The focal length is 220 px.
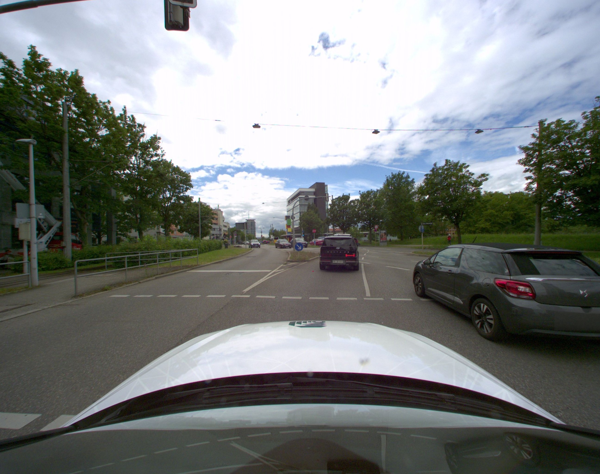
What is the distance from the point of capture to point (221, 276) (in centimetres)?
955

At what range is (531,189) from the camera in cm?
1727

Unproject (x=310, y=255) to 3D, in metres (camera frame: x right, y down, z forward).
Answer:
(0.56, 1.68, 18.92)

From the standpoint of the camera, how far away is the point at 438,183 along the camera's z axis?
24232mm

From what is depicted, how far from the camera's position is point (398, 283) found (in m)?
7.92

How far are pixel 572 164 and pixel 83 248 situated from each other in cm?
3544

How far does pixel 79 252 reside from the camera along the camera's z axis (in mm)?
15943

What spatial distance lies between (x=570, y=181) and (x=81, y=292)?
87.0 ft

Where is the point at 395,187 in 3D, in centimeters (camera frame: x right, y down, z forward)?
(1755, -921, 4321)

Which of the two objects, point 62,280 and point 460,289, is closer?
point 460,289

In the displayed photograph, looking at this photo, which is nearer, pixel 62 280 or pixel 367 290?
pixel 367 290

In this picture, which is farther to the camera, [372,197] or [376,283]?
[372,197]

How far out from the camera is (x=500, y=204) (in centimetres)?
5567

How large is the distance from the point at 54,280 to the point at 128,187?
1157 centimetres

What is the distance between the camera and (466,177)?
2359 centimetres

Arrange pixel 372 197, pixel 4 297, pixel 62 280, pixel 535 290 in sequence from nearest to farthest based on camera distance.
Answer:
pixel 535 290 < pixel 4 297 < pixel 62 280 < pixel 372 197

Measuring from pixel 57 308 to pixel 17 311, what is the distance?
29.7 inches

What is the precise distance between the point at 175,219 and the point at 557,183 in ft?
138

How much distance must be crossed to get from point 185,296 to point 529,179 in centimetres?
2666

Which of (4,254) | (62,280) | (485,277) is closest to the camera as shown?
(485,277)

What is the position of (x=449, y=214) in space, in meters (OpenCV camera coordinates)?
(16.57, -2.34, 25.51)

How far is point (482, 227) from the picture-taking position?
53.8 meters

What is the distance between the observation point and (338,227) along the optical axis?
45.8 m
